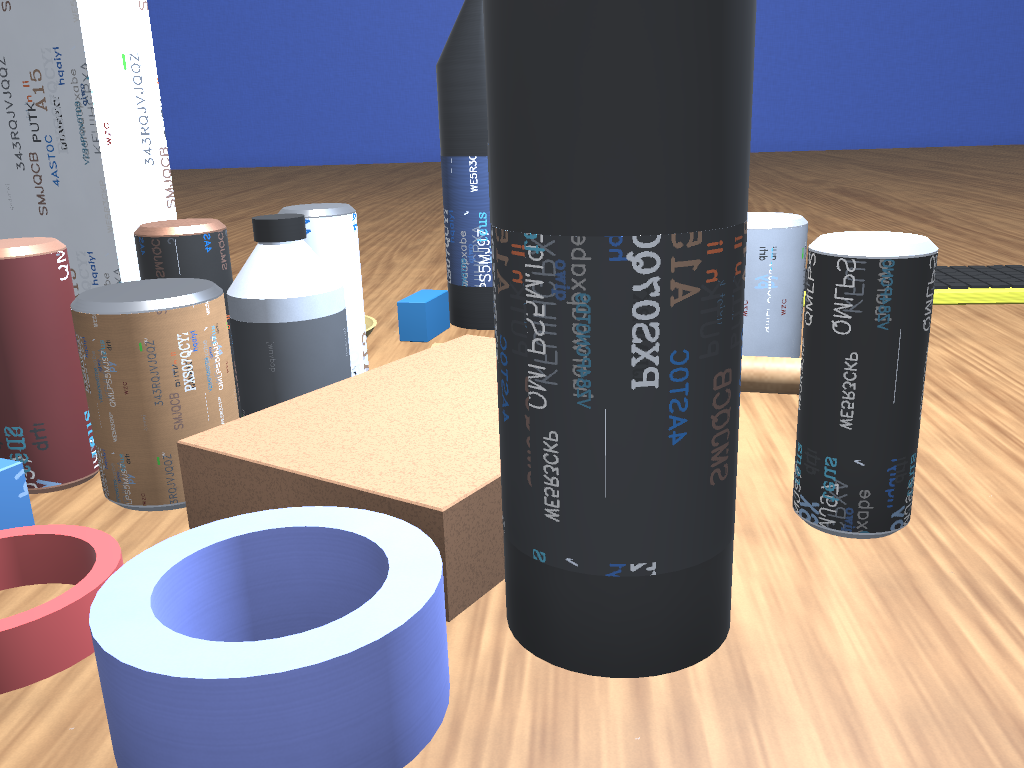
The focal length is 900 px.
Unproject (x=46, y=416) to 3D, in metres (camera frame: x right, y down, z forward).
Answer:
(-0.248, 0.017, 0.482)

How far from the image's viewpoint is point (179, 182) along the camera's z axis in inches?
117.38

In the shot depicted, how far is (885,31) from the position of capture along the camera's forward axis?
3.450 metres

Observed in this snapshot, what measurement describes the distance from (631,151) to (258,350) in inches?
12.31

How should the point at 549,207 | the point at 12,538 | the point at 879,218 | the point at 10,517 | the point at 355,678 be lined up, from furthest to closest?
the point at 879,218 > the point at 10,517 > the point at 12,538 > the point at 549,207 > the point at 355,678

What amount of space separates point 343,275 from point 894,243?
1.182 ft

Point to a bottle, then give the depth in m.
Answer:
(286, 317), 0.510 m

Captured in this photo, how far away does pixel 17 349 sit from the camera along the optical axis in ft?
1.537

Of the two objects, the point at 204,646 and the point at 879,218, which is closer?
the point at 204,646

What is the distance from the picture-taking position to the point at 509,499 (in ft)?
1.077

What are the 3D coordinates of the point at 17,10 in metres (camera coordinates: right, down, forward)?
(-0.318, -0.240, 0.581)

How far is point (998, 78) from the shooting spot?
3472mm

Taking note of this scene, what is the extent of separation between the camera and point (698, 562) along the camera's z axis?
1.027ft

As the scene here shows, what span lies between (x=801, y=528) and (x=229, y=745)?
0.278 m

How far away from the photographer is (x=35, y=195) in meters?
0.621

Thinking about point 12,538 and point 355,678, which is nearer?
point 355,678

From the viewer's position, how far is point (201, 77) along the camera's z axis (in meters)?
3.671

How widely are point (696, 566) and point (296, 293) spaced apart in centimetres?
29.4
